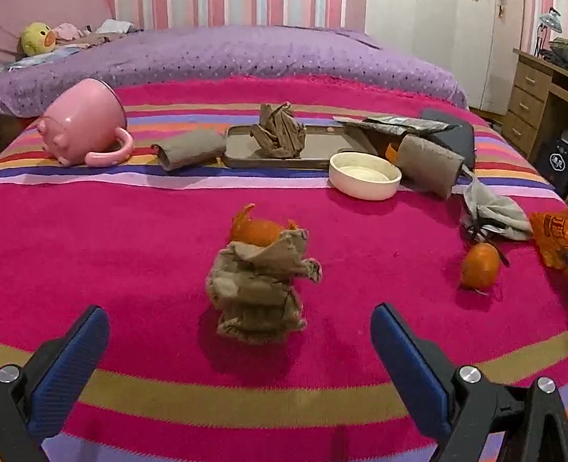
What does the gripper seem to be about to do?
Pick up items from the striped cloth
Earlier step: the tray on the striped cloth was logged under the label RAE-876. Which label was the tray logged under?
The tray was logged under RAE-876.
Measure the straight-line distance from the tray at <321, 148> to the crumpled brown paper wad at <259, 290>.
8.1 inches
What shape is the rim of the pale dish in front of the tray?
Round
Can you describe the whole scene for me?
A two-fingered gripper reaches over a brightly striped cloth scattered with crumpled brown and grey items, small orange objects, a tray, a pale bowl and a pink mug on its side. Behind it is a purple-covered surface with a yellow toy at the left, and a wooden piece of furniture with drawers stands at the right.
